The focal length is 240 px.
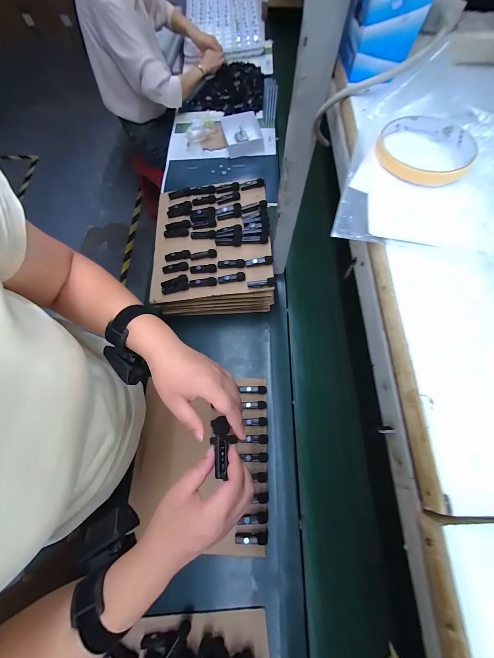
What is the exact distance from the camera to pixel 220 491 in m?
0.25

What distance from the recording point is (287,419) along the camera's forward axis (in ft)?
1.87

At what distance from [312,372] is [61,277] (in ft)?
1.73

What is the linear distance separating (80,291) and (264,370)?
41.9cm

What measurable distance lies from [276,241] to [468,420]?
1.608 ft

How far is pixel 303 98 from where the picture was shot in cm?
31.2

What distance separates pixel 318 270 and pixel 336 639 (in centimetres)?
75.6

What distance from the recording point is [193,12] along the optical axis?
1172 millimetres

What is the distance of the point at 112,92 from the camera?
3.180 feet

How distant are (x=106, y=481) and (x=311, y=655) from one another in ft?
1.67

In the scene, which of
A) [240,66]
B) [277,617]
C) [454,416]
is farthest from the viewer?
[240,66]

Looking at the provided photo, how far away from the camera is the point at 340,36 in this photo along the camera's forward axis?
258 mm

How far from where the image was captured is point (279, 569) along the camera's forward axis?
1.572 ft

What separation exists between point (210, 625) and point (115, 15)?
161.4 cm

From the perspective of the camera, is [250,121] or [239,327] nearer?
[239,327]

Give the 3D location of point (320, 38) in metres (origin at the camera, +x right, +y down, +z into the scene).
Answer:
(0.080, -0.315, 0.261)

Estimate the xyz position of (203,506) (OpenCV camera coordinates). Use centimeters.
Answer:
(-4.3, 17.6, 23.8)

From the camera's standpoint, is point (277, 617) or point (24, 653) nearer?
point (24, 653)

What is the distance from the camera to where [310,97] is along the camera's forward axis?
1.008 feet

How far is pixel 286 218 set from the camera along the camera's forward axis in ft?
1.65

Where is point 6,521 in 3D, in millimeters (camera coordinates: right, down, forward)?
(-179, 143, 178)

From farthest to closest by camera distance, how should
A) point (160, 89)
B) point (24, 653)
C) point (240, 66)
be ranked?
1. point (240, 66)
2. point (160, 89)
3. point (24, 653)

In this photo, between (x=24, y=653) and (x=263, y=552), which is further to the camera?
(x=263, y=552)
